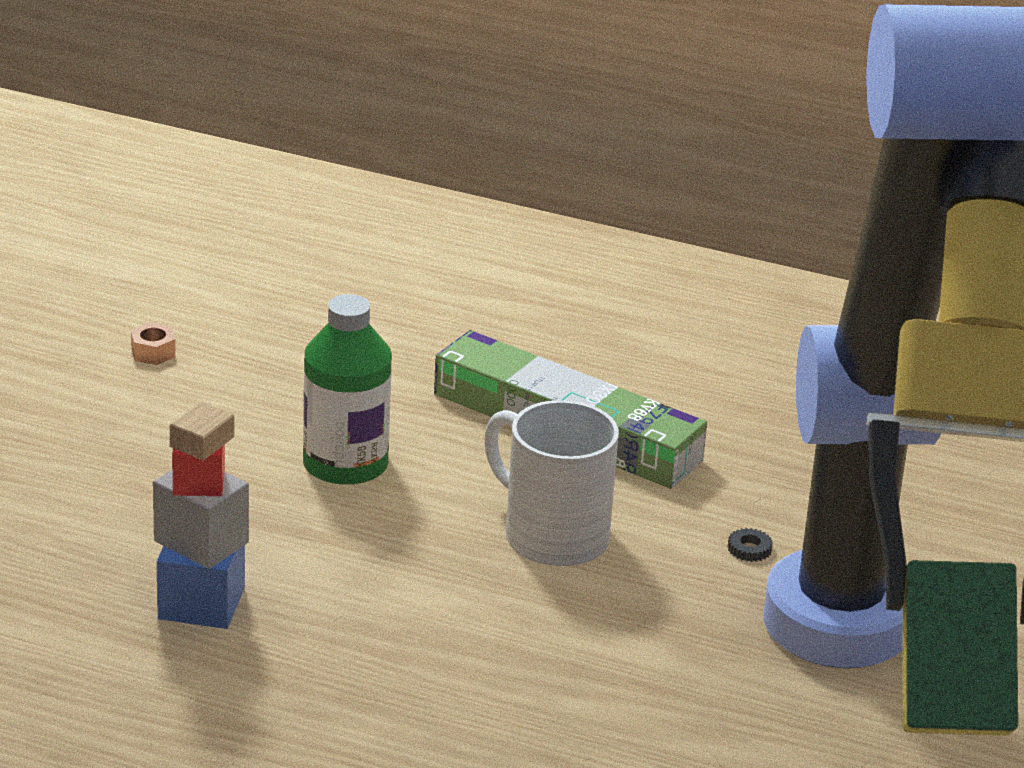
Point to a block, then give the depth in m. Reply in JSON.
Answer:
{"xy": [199, 589], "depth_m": 1.912}

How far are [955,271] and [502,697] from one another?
1.467 feet

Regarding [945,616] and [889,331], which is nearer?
[945,616]

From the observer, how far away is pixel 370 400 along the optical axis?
2046 mm

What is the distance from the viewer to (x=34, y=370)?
7.182 feet

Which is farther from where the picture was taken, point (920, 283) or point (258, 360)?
point (258, 360)

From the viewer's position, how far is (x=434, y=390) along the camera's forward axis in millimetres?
2186

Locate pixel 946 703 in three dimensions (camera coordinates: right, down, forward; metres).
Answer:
(0.242, 0.178, 1.579)

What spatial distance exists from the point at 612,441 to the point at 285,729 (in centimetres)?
31.7

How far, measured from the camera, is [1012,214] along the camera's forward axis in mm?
1639

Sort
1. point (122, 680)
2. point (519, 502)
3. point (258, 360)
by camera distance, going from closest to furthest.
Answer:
1. point (122, 680)
2. point (519, 502)
3. point (258, 360)

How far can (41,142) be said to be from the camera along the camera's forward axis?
8.221 ft

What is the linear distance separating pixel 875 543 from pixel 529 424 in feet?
0.892

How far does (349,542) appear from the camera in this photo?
2018 mm

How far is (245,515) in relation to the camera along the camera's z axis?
75.25 inches

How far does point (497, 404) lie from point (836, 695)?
1.293ft

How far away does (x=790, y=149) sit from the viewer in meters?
2.553

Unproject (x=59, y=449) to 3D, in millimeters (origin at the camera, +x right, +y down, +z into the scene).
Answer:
(-334, 48, 2099)
